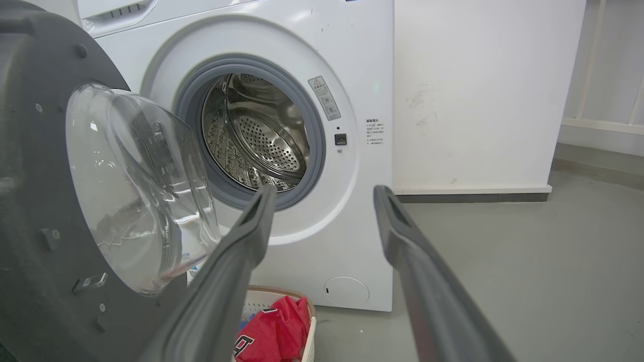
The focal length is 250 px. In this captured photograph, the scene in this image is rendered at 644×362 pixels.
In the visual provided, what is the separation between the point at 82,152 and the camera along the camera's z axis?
0.23m

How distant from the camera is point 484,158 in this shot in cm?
101.0

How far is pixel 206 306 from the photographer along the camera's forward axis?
0.07 m

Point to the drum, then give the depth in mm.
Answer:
(257,136), 917 mm

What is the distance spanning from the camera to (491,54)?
84.8cm

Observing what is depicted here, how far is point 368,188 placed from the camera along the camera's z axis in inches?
19.54

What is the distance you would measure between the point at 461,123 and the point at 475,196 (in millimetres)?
343

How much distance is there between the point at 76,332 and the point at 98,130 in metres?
0.19

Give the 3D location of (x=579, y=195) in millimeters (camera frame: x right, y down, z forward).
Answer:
(1113, 76, 1020)

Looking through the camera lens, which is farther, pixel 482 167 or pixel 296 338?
pixel 482 167

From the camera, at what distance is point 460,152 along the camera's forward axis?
3.353 feet

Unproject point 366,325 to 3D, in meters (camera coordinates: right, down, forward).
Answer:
(0.124, 0.385, 0.647)

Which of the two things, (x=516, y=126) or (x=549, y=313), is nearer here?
(x=549, y=313)

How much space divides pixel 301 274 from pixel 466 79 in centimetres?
88.2

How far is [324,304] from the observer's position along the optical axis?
2.225 feet

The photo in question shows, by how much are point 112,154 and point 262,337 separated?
16.98 inches

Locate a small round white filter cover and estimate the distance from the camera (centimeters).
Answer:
(346,291), 63.6 centimeters

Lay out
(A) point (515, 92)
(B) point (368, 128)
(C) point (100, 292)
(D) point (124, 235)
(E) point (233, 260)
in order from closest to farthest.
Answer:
1. (E) point (233, 260)
2. (C) point (100, 292)
3. (D) point (124, 235)
4. (B) point (368, 128)
5. (A) point (515, 92)

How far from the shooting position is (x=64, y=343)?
6.94 inches
